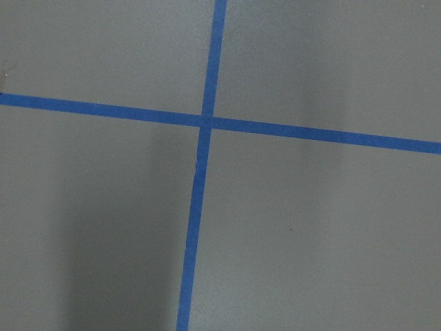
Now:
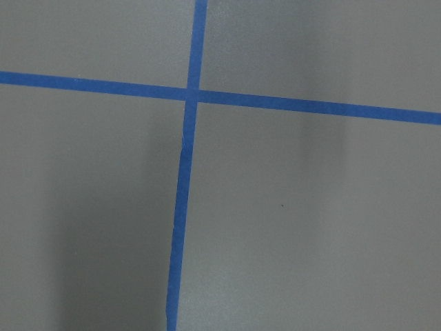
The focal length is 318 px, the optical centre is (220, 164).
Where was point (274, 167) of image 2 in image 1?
[283, 192]
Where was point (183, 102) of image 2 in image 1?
[198, 128]
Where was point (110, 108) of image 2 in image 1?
[127, 133]
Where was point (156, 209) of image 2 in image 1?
[169, 231]
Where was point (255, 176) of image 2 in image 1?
[265, 200]
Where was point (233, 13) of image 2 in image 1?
[247, 45]
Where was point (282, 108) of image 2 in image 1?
[292, 136]
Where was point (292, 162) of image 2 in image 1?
[300, 187]
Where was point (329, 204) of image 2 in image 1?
[335, 228]
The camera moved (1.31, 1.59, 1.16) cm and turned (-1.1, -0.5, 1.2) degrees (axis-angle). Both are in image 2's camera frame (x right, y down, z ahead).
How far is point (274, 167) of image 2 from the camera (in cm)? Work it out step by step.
Same point in image 1: (283, 192)
Lens distortion: small
Without the rotation = (283, 192) rotated by (1.1, 0.5, -1.2) degrees = (286, 185)
Shift in y = 185 - 167 = 18 px
Pixels from centre = 185 - 164 = 21 px
Depth = (focal length * move down - pixels from centre * move ahead) / shift = (318 * 1.59 - 21 * 1.16) / 18 = (505.62 - 24.36) / 18 = 481.26 / 18 = 26.7 cm
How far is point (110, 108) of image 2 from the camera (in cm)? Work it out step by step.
Same point in image 1: (127, 133)
Lens distortion: small
Without the rotation = (127, 133) rotated by (1.1, 0.5, -1.2) degrees = (129, 129)
Shift in y = 129 - 108 = 21 px
Pixels from centre = 129 - 164 = -35 px
Depth = (focal length * move down - pixels from centre * move ahead) / shift = (318 * 1.59 - (-35) * 1.16) / 21 = (505.62 - (-40.6)) / 21 = 546.22 / 21 = 26.0 cm
